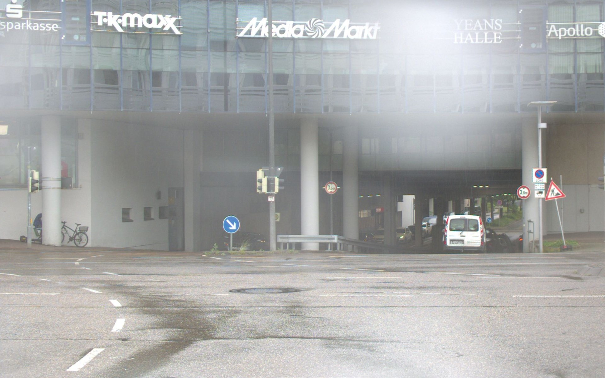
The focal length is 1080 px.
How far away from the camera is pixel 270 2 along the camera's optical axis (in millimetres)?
45112

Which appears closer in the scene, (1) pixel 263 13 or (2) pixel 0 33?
(2) pixel 0 33

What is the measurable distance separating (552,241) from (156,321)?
114ft

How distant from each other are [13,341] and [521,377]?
18.5 feet

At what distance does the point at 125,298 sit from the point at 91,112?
2868 cm

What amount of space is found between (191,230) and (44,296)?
40.7 metres

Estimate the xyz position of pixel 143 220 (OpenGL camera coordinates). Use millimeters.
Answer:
(-7603, -1684, -52385)

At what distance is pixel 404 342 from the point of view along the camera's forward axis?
11.4 meters

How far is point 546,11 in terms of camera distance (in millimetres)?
46211

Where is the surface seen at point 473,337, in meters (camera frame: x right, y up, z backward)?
(1.86, -1.63, -11.62)

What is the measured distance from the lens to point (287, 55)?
148 ft

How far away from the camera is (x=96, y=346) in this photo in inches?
439

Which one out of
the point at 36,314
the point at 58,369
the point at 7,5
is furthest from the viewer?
the point at 7,5

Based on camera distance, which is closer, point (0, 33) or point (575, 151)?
point (0, 33)

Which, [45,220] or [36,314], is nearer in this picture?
[36,314]

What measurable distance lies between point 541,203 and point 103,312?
121 feet

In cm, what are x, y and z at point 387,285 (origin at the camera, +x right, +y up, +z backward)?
(152, -176, -1897)

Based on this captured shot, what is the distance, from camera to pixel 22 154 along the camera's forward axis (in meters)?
47.0

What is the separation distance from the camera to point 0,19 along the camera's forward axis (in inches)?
1629

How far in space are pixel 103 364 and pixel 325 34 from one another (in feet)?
118

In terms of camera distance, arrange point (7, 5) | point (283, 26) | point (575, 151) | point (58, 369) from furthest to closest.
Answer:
point (575, 151) > point (283, 26) > point (7, 5) > point (58, 369)

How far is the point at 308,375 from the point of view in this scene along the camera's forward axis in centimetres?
906

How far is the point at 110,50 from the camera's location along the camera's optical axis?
43.2 meters
